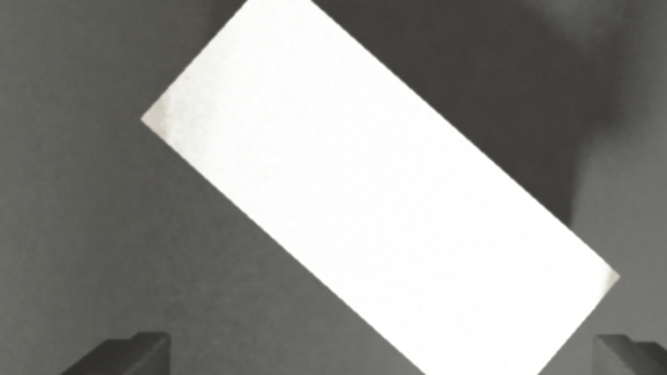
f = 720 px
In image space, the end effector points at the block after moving up.
